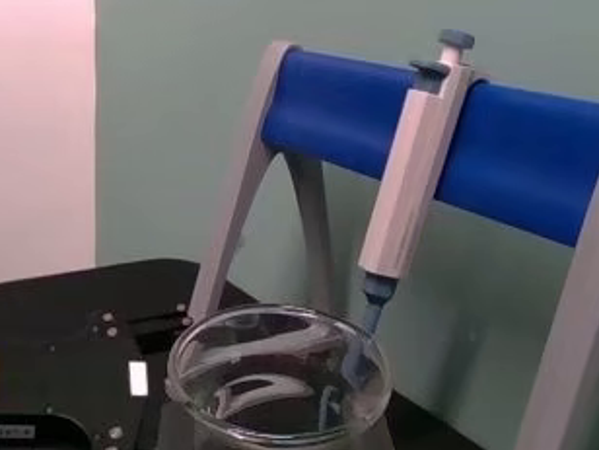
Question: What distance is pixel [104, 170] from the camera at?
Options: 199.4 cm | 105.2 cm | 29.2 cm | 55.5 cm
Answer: 105.2 cm

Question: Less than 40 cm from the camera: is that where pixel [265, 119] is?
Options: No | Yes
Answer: No

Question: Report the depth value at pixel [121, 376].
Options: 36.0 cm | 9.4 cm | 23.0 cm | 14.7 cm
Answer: 36.0 cm

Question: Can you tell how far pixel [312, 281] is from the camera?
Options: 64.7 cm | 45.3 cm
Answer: 64.7 cm

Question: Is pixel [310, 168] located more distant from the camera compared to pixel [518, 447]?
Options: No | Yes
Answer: Yes

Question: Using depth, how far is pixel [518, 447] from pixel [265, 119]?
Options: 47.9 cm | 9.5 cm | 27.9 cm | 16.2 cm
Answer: 27.9 cm

